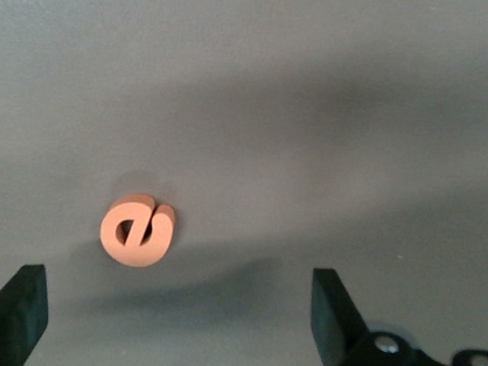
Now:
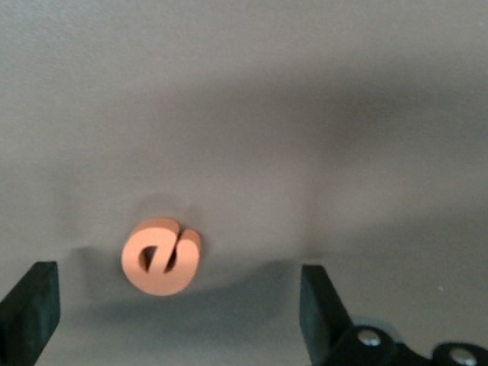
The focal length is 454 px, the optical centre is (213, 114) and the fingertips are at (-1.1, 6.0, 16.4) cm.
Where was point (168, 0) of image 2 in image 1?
out of view
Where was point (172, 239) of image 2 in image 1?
[147, 213]
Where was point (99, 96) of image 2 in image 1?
[78, 79]
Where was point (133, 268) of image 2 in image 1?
[111, 241]
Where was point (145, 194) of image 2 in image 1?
[129, 179]
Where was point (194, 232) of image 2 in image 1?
[169, 207]
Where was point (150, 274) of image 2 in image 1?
[127, 246]
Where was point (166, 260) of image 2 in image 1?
[142, 232]
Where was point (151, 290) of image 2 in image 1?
[128, 262]
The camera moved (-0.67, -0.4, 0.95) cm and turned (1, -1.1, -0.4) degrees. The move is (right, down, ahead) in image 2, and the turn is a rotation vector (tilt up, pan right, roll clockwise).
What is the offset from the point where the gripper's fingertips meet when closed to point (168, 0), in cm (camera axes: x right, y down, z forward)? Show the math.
Match in image 1: out of view, so can't triangulate
Depth by eye ~ 14.4 cm
Right of the camera = (x - centre x) * depth / focal length = (168 - 213) * 14.4 / 454 = -1.4 cm
Down from the camera = (y - centre y) * depth / focal length = (0 - 114) * 14.4 / 454 = -3.6 cm
From the fingertips = (right, down, depth) - fingertips = (-1.4, -3.6, 14.4) - (-1.1, 6.0, 16.4) = (-0.3, -9.6, -2.0) cm
Would the fingertips close on that exact spot? no
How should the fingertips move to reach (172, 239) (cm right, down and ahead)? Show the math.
Match in image 1: (147, 213)
Lens distortion: small
With the camera's turn undone = (147, 213) rotated by (-1, 1.1, 0.4) degrees = (155, 221)
Shift in y = 221 - 239 = -18 px
Pixels from centre = 221 - 114 = 107 px
Depth = (focal length * move down - pixels from centre * move ahead) / shift = (454 * (-0.4) - 107 * 0.95) / (-18) = (-181.6 - 101.65) / (-18) = -283.25 / (-18) = 15.7 cm
Right of the camera = (x - centre x) * depth / focal length = (172 - 213) * 15.7 / 454 = -1.4 cm
Down from the camera = (y - centre y) * depth / focal length = (239 - 114) * 15.7 / 454 = 4.3 cm
From the fingertips = (right, down, depth) - fingertips = (-1.4, 4.3, 15.7) - (-1.1, 6.0, 16.4) = (-0.3, -1.7, -0.7) cm
Would the fingertips close on that exact spot? maybe
